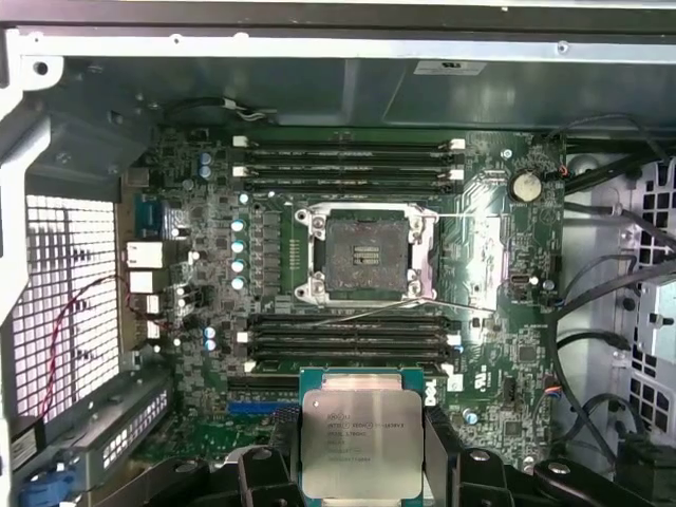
How wide does the socket measure?
Options: 42 mm | 60 mm | 86 mm
-> 86 mm
Say which is more distant from the camera: the cpu or the motherboard.
Options: the cpu | the motherboard
-> the motherboard
Give me the depth of the socket.
Options: 302 mm | 138 mm
-> 302 mm
